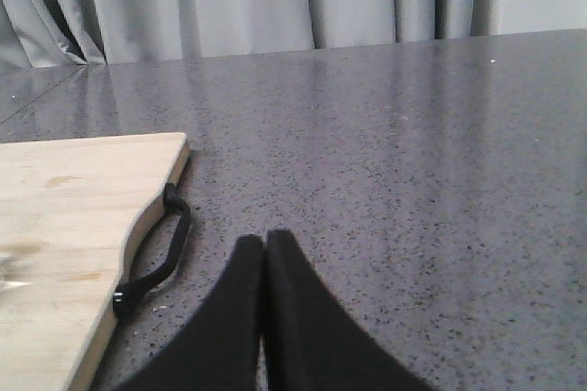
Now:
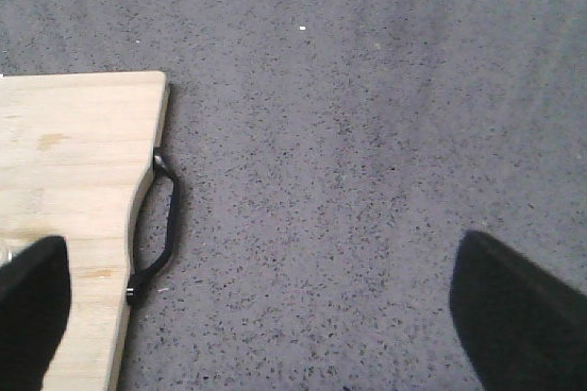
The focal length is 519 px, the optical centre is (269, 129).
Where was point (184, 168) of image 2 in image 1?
[198, 207]
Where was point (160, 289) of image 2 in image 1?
[156, 307]
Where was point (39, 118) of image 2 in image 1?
[53, 167]
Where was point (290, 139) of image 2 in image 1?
[315, 183]
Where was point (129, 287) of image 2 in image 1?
[117, 291]
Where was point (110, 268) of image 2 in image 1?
[98, 272]
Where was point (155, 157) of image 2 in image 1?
[167, 192]
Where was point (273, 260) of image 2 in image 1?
hidden
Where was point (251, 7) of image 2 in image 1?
[277, 100]
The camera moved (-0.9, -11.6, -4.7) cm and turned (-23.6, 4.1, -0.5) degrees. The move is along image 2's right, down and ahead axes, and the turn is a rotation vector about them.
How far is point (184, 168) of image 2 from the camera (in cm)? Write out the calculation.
In image 1: (198, 207)
Lens distortion: small
Without the rotation = (198, 207) rotated by (23.6, -4.1, 0.5) degrees = (157, -12)
Disparity in y = -12 - 168 = -180 px
Pixels from centre = -12 - 129 = -141 px
Depth = (focal length · move down - pixels from centre · move ahead) / disparity = (519 · (-11.6) - (-141) · (-4.7)) / (-180) = (-6020.4 - 662.7) / (-180) = -6683.1 / (-180) = 37.1 cm
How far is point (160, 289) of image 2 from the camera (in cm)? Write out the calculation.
In image 1: (156, 307)
Lens distortion: small
Without the rotation = (156, 307) rotated by (23.6, -4.1, 0.5) degrees = (122, 87)
Disparity in y = 87 - 289 = -202 px
Pixels from centre = 87 - 129 = -42 px
Depth = (focal length · move down - pixels from centre · move ahead) / disparity = (519 · (-11.6) - (-42) · (-4.7)) / (-202) = (-6020.4 - 197.4) / (-202) = -6217.8 / (-202) = 30.8 cm
